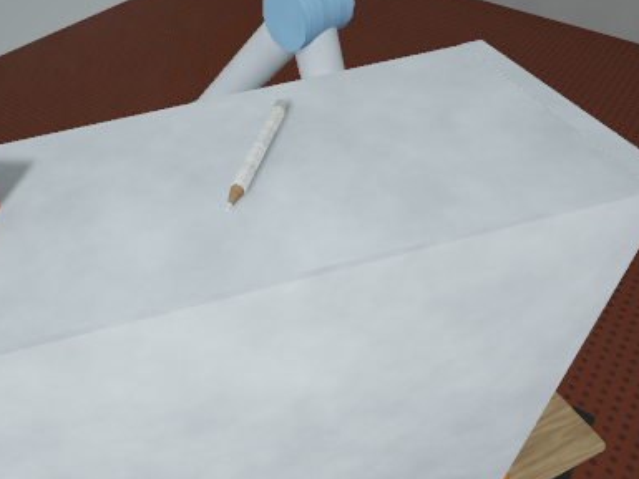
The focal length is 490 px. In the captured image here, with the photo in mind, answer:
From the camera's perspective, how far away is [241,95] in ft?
1.116

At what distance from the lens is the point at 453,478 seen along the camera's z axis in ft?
1.507

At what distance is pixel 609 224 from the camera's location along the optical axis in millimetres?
256

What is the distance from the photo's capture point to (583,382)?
172.5cm

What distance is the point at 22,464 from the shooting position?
0.814 feet

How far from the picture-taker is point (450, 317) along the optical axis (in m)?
0.271

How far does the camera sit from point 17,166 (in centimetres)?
29.2

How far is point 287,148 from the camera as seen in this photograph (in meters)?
0.290
